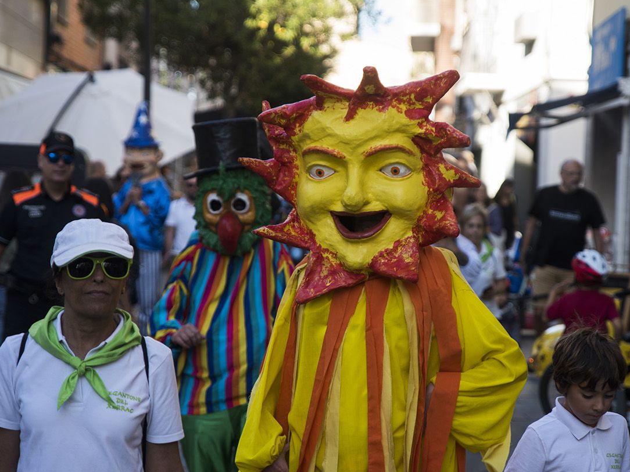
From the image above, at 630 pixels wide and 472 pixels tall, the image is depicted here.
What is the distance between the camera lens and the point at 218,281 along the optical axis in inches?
180

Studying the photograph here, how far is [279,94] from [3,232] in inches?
653

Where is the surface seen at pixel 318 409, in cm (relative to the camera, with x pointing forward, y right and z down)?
(328, 1, 57)

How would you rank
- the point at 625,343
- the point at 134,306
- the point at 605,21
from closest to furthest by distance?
the point at 625,343 → the point at 134,306 → the point at 605,21

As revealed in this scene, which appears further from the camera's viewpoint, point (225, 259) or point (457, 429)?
point (225, 259)

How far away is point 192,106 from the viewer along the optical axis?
13.9 m

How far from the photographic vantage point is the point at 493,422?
3313mm

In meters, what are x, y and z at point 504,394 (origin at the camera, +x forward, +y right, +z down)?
(3.34, 0.64, 0.53)

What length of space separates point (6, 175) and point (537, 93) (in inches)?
525

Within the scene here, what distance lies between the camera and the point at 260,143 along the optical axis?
16.9ft

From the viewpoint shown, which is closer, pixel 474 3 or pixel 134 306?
pixel 134 306

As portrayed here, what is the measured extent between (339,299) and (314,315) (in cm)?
10

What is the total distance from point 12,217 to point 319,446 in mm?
3281

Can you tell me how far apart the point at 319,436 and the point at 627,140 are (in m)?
10.2

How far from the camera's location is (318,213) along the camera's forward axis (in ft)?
11.1

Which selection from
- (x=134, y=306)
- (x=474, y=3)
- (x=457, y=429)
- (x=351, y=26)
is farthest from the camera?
(x=474, y=3)

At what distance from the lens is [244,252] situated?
15.1 feet

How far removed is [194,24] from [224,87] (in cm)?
213

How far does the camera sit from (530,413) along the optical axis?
829cm

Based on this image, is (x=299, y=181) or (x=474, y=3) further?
(x=474, y=3)

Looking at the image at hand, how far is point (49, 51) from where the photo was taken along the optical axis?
68.4 feet

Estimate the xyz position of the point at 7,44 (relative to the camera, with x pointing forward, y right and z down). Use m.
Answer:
(18.00, -5.44, -3.39)

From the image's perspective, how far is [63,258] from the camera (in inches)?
118
